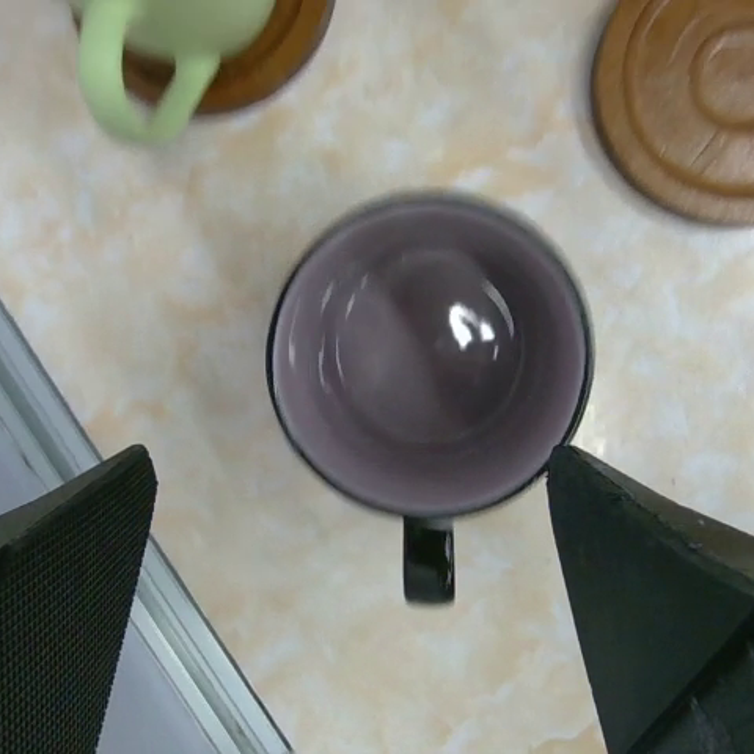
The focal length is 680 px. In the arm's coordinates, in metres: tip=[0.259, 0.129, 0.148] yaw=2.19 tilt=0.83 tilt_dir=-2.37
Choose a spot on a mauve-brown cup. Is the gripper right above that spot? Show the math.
Mauve-brown cup: at (429, 352)
Going straight down, the gripper lands at: (401, 411)
Gap right in the picture ≈ 0.011 m
Gap up in the picture ≈ 0.023 m
Picture right, in the arm's axes = (cos(yaw), sin(yaw)) = (cos(2.19), sin(2.19)) = (-0.580, 0.814)
Picture up, in the arm's axes = (-sin(yaw), cos(yaw)) = (-0.814, -0.580)
Move = gap right × picture right + gap up × picture up = 0.011 × (-0.580, 0.814) + 0.023 × (-0.814, -0.580) = (-0.025, -0.004) m
Target = tip + move = (0.259, 0.129) + (-0.025, -0.004) = (0.234, 0.125) m
Length of the move = √((-0.025)² + (-0.004)²) = 0.025 m
Lined up (within 0.02 m)? 0.025 ≥ 0.02, so no
